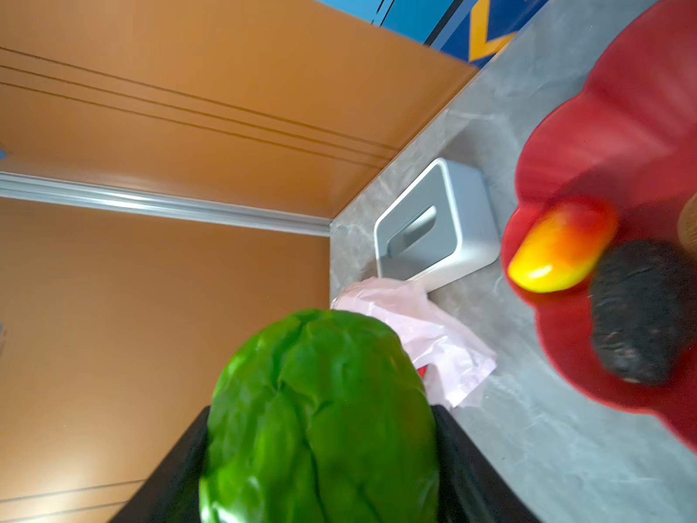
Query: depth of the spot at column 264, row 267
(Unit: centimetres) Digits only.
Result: 86
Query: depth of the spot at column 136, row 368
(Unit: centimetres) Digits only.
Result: 69
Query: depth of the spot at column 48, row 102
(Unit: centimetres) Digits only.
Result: 45
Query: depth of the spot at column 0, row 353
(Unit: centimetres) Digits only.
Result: 60
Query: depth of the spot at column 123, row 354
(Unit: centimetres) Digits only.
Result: 69
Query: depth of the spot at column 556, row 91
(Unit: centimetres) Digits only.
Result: 30
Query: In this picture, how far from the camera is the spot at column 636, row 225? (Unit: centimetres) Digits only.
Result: 23
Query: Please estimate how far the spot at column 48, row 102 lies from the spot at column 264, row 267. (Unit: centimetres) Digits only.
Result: 55
